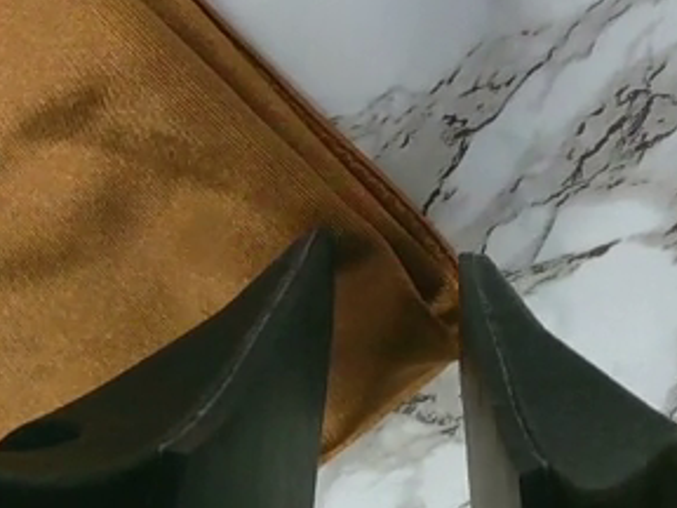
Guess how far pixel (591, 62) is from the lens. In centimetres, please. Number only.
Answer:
15.1
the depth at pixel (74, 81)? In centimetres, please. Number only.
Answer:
15.1
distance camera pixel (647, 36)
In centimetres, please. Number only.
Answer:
14.9
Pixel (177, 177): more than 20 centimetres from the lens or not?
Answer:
no
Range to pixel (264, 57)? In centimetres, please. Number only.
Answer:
15.0
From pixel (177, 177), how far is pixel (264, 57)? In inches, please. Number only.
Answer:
1.0
